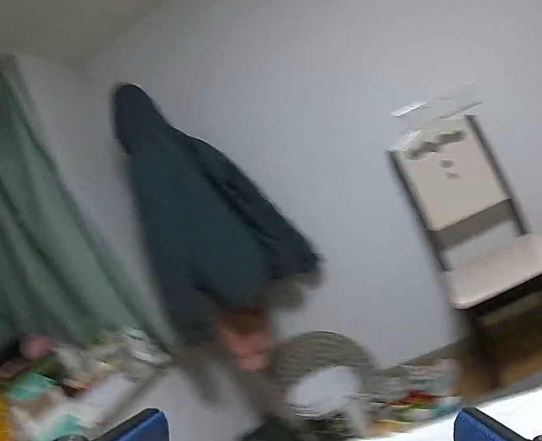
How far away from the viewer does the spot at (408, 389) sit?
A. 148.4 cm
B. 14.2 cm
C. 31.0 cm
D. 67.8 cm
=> A
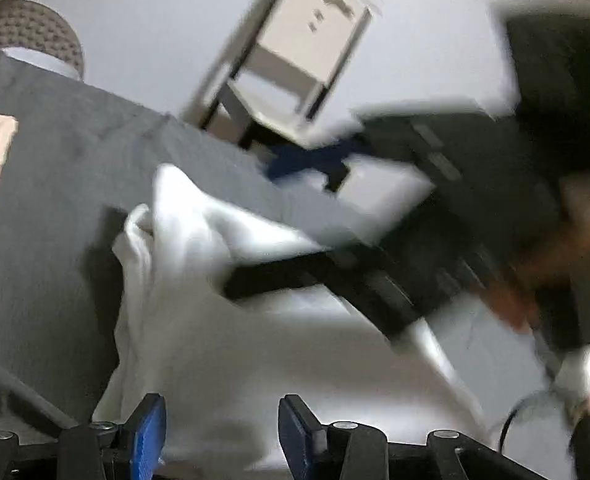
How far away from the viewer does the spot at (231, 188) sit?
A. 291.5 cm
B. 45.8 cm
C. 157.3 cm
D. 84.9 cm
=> B
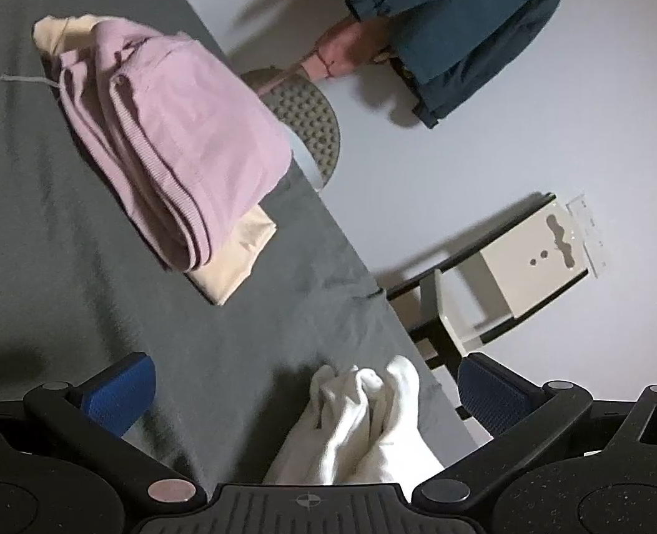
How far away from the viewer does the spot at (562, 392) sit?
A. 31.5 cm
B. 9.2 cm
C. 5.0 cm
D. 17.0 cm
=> B
